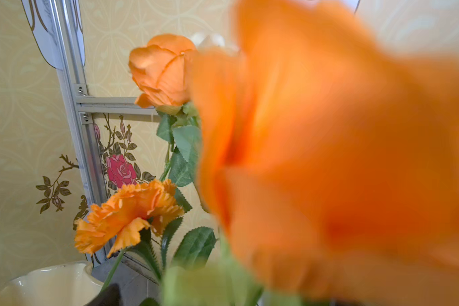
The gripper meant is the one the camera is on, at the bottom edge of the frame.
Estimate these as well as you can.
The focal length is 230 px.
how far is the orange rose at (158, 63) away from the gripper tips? 0.163 meters.
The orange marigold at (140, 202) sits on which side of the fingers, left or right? Left.
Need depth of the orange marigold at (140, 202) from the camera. 0.148 meters.
